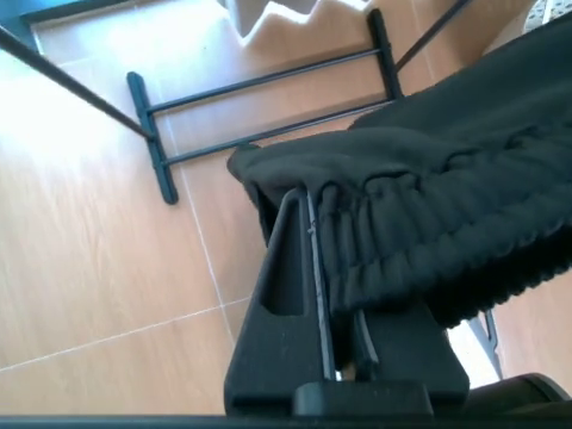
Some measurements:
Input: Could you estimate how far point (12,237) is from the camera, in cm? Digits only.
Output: 121.3
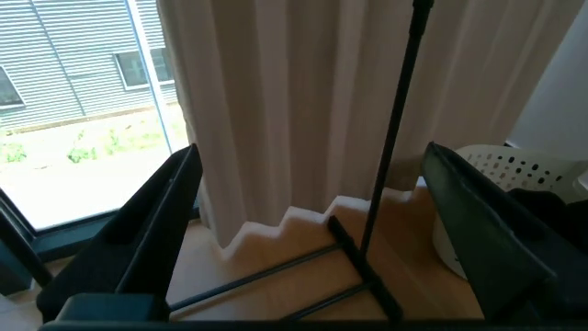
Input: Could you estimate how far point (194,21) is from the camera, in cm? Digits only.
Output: 65.3
